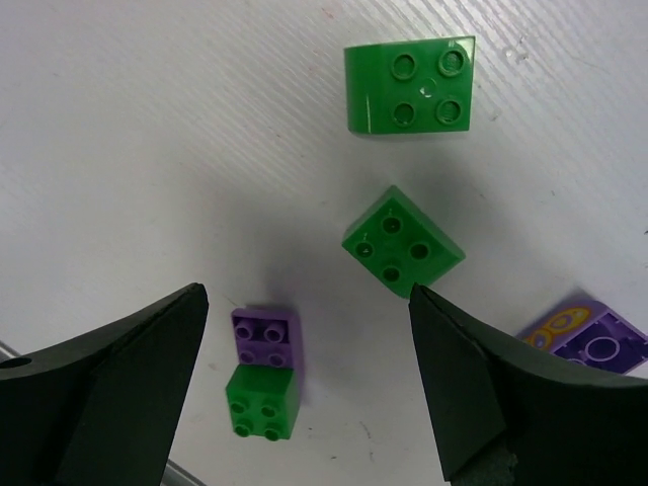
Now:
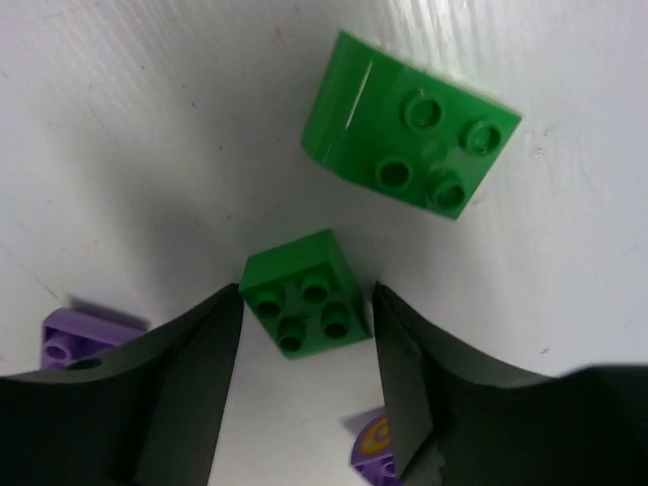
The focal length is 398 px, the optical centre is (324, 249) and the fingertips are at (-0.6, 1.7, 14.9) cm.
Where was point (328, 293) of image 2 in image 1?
[401, 223]
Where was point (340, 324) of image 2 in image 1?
[421, 245]
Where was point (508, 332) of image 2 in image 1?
[591, 222]
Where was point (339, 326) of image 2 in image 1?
[421, 247]
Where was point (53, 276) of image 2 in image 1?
[231, 294]
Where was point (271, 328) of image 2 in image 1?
[371, 264]
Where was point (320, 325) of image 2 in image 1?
[407, 251]
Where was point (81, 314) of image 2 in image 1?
[253, 307]
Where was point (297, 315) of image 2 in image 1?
[386, 248]
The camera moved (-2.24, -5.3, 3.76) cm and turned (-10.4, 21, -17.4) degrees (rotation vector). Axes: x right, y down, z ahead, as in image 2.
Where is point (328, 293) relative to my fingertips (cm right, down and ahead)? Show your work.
In image 1: (401, 223)
Lens distortion: small
Without the rotation = (401, 223) rotated by (10.4, -21, 17.4) degrees = (271, 152)
Shift in y = 152 - 293 = -141 px
Pixels from centre = 152 - 249 = -97 px
Depth = (focal length × move down - pixels from centre × move ahead) / shift = (398 × (-5.3) - (-97) × 3.76) / (-141) = (-2109.4 - (-364.72)) / (-141) = -1744.68 / (-141) = 12.4 cm
Right of the camera = (x - centre x) × depth / focal length = (328 - 324) × 12.4 / 398 = 0.1 cm
Down from the camera = (y - centre y) × depth / focal length = (293 - 249) × 12.4 / 398 = 1.4 cm
Offset = (right, down, depth) - fingertips = (0.1, 1.4, 12.4) - (-0.6, 1.7, 14.9) = (0.7, -0.3, -2.5) cm
Would the fingertips close on that exact spot? no
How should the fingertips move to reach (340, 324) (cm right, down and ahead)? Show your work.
In image 1: (421, 245)
Lens distortion: small
Without the rotation = (421, 245) rotated by (10.4, -21, 17.4) degrees = (283, 180)
Shift in y = 180 - 324 = -144 px
Pixels from centre = 180 - 249 = -69 px
Depth = (focal length × move down - pixels from centre × move ahead) / shift = (398 × (-5.3) - (-69) × 3.76) / (-144) = (-2109.4 - (-259.44)) / (-144) = -1849.96 / (-144) = 12.8 cm
Right of the camera = (x - centre x) × depth / focal length = (340 - 324) × 12.8 / 398 = 0.5 cm
Down from the camera = (y - centre y) × depth / focal length = (324 - 249) × 12.8 / 398 = 2.4 cm
Offset = (right, down, depth) - fingertips = (0.5, 2.4, 12.8) - (-0.6, 1.7, 14.9) = (1.1, 0.7, -2.1) cm
Would the fingertips close on that exact spot? maybe
